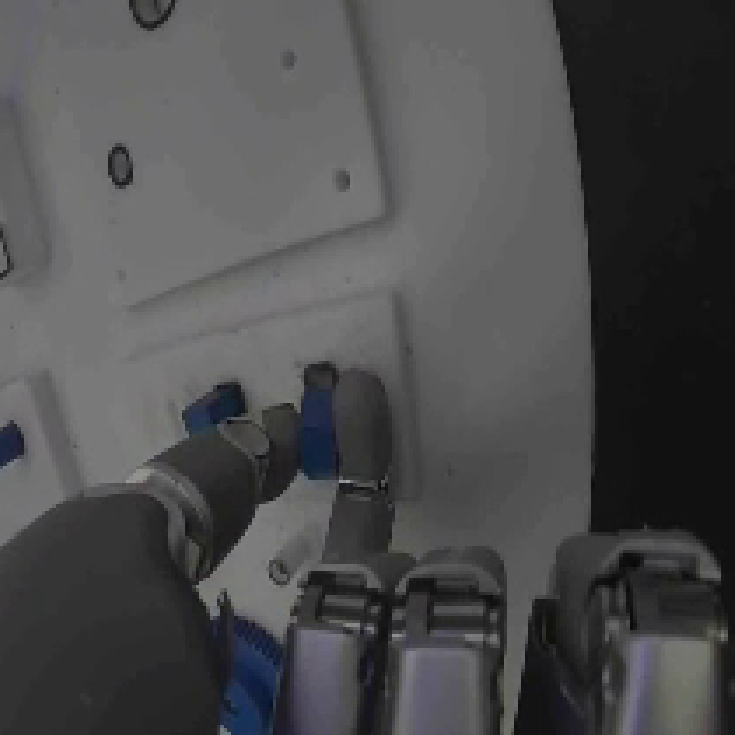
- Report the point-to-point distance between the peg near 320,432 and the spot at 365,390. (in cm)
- 1.6 cm.
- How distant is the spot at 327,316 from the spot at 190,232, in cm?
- 5.1 cm.
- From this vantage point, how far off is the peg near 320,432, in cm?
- 13.3 cm.
